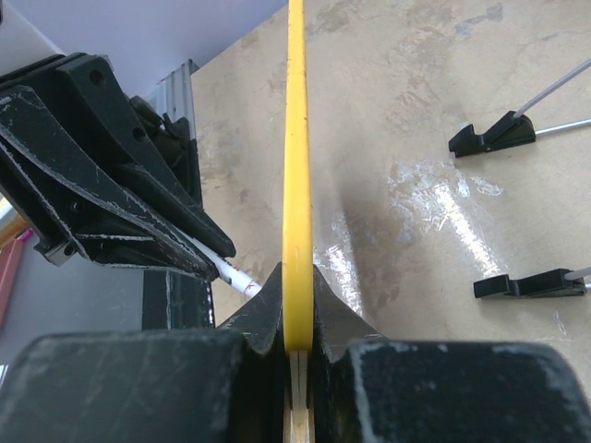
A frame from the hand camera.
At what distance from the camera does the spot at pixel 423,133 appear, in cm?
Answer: 40.3 cm.
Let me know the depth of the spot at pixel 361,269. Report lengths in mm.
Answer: 365 mm.
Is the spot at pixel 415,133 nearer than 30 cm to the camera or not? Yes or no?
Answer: No.
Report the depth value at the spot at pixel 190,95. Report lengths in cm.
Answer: 71.2 cm.
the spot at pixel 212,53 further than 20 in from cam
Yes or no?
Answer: Yes.
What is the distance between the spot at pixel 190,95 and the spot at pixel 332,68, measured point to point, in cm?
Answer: 32.2 cm.
